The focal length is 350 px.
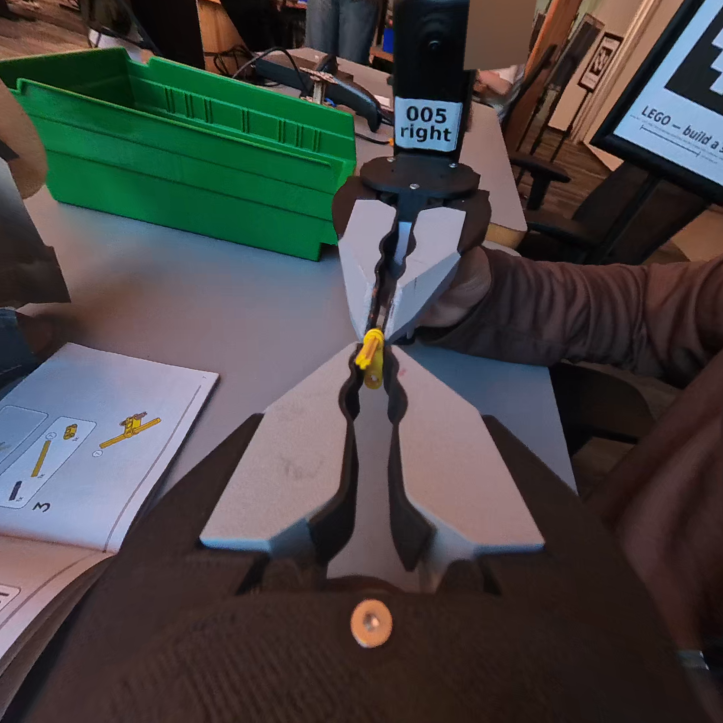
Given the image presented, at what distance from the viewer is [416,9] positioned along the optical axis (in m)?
0.173

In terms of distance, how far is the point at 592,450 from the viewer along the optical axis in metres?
1.262

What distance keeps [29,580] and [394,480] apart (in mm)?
153

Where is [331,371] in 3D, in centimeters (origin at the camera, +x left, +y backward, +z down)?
(0.9, -11.3, 0.4)

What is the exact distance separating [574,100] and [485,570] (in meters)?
5.447

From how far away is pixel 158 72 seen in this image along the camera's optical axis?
0.451 metres

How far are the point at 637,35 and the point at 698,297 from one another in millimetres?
6299

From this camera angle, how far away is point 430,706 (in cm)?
4.0

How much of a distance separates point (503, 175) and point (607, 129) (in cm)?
18.5

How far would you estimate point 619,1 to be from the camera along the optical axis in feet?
14.376

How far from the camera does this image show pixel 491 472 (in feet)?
0.247

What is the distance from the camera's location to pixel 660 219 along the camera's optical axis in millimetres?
799

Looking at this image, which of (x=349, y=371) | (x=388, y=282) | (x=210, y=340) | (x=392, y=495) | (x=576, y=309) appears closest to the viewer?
(x=392, y=495)

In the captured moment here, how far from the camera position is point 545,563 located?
0.058 metres

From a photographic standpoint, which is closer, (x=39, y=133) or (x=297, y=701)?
(x=297, y=701)

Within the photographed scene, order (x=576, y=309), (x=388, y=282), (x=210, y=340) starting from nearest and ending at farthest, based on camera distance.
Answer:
(x=388, y=282) → (x=210, y=340) → (x=576, y=309)

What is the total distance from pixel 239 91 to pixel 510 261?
0.399 m

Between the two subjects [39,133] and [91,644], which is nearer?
[91,644]

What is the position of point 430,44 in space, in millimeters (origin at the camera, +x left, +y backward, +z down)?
(-35, -183, -158)

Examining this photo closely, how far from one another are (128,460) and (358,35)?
2.305 meters

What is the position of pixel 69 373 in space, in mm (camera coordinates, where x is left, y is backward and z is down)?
(185, -230, 9)

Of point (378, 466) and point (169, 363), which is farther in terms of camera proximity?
point (169, 363)

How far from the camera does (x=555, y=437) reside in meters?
0.276
